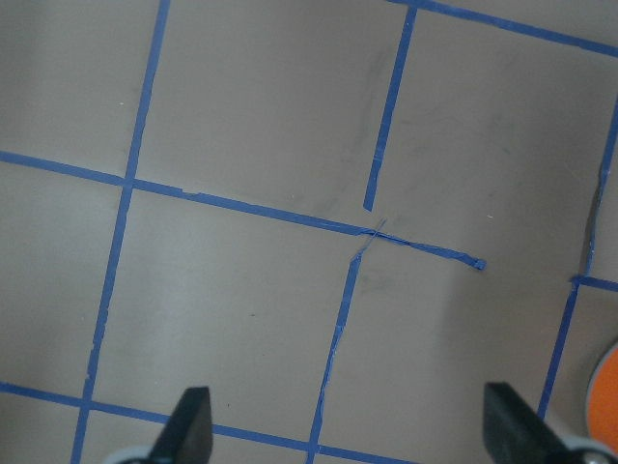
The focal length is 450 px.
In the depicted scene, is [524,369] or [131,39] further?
[524,369]

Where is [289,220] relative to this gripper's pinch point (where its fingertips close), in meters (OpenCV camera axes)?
(-0.037, -0.068, 0.305)

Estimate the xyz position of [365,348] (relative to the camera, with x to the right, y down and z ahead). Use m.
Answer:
(0.054, 0.128, 0.477)

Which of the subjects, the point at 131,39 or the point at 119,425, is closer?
the point at 131,39

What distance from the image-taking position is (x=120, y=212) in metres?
0.457

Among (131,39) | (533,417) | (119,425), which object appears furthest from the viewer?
(119,425)

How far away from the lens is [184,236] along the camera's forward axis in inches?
18.19

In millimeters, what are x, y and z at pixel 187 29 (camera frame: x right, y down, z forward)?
(-127, -200, 446)

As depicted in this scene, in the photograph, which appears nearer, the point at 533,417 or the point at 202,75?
the point at 533,417

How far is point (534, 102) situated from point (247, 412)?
1.461 feet

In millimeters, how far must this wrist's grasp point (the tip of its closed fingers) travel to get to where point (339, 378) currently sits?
335

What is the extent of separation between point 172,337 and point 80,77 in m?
0.280

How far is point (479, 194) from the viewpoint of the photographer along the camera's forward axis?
0.469 metres

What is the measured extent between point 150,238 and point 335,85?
247 millimetres

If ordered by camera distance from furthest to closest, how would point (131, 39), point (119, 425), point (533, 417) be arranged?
point (119, 425) → point (131, 39) → point (533, 417)

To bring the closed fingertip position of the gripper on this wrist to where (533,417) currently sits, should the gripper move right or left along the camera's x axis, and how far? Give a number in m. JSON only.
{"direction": "right", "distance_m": 0.049}

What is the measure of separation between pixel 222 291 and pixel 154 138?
171 millimetres

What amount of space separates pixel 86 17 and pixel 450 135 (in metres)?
0.385

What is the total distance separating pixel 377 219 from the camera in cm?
46.8

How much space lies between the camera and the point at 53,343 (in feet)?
1.530

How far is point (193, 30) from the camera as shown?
0.446 m

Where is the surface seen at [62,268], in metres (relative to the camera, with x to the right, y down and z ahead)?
(-0.261, 0.041, 0.460)

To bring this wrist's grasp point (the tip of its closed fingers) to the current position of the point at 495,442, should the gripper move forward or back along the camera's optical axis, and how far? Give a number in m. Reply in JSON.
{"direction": "back", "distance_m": 0.023}

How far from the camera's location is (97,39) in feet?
1.453

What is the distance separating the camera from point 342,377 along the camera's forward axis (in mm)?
479

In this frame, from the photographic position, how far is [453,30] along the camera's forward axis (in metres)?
0.456

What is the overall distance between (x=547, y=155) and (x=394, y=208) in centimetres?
17.1
